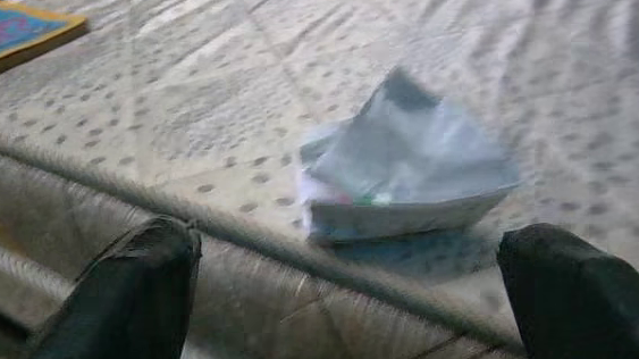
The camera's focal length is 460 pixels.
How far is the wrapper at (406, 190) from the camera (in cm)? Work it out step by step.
Physical span ≈ 5.6 cm
Edge pixels: (348, 119), (438, 229)
Span in the image = sqrt((438 - 348)^2 + (229 - 119)^2) = 142 px
Distance = focal length * physical span / span in the image = 460 * 5.6 / 142 = 18.1 cm
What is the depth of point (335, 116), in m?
0.242
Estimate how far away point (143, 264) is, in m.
0.072
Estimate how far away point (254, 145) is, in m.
0.230
